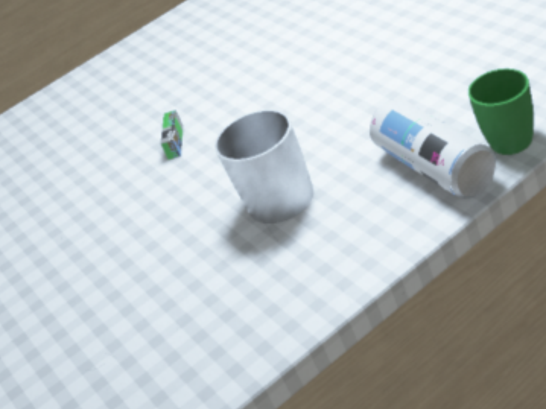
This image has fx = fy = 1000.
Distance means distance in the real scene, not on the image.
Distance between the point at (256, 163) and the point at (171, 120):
24cm
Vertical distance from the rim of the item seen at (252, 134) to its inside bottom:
8cm
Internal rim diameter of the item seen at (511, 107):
5cm
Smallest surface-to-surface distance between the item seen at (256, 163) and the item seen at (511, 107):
17cm
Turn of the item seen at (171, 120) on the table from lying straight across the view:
88°
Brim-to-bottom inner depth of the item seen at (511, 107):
6cm
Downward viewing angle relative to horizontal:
37°
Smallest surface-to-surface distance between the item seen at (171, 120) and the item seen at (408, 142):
24cm
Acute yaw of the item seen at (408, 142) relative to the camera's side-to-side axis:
58°
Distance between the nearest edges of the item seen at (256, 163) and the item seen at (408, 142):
7cm
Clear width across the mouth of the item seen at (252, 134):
7cm
